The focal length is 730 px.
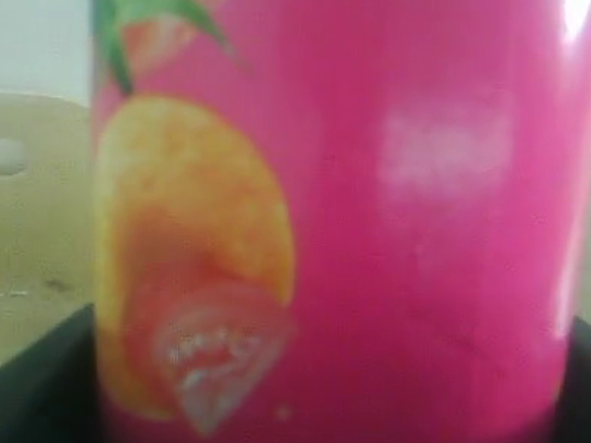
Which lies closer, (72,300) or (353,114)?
(353,114)

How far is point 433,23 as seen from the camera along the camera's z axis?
69mm

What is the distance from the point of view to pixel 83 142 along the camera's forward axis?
314 millimetres

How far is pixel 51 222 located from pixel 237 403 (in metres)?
0.304

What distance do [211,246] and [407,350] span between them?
2.4 centimetres

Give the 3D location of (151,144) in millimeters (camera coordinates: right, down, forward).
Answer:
(-15, -8, 78)

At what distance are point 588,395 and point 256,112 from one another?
56 millimetres

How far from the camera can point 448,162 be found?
0.074 meters

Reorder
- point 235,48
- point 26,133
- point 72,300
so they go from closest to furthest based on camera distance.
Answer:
point 235,48, point 26,133, point 72,300

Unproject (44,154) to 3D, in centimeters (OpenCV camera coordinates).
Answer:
(-10.8, -2.9, 32.4)

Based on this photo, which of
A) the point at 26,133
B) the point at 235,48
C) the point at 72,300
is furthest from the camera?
the point at 72,300

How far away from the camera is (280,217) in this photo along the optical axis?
0.075 m

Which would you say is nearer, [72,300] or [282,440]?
[282,440]

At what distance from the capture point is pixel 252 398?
82mm

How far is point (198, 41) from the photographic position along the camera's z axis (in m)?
0.072

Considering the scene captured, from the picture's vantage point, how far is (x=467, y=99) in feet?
0.238

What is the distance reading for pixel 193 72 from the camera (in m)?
0.074

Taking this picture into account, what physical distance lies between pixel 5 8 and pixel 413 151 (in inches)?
8.96

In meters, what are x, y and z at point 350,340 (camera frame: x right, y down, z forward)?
(0.006, 0.013, 0.078)

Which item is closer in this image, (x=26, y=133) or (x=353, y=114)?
(x=353, y=114)

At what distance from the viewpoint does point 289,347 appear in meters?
0.079

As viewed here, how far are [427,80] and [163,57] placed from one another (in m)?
0.026

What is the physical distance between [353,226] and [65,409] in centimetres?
4.6
